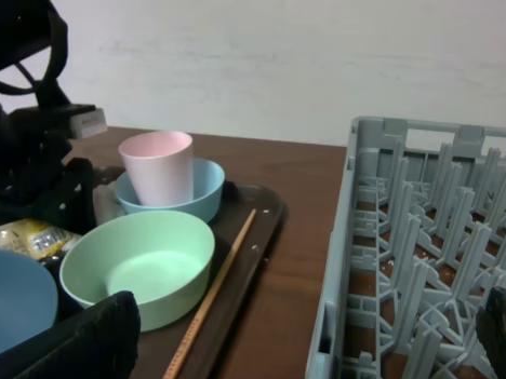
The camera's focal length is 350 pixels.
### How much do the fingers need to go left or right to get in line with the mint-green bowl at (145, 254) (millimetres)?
It comes to 155 mm to the left.

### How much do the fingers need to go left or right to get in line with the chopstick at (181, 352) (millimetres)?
It comes to 91 mm to the left.

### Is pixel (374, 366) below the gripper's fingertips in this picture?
Yes.

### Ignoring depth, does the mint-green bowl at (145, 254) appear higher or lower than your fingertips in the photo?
In the photo, the mint-green bowl at (145, 254) appears higher than the fingertips.

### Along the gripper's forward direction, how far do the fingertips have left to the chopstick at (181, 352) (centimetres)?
Roughly 11.3 cm.

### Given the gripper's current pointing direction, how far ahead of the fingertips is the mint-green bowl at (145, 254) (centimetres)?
Around 21.1 cm to go.

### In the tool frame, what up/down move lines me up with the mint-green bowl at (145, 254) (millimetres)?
The gripper should go 124 mm down.

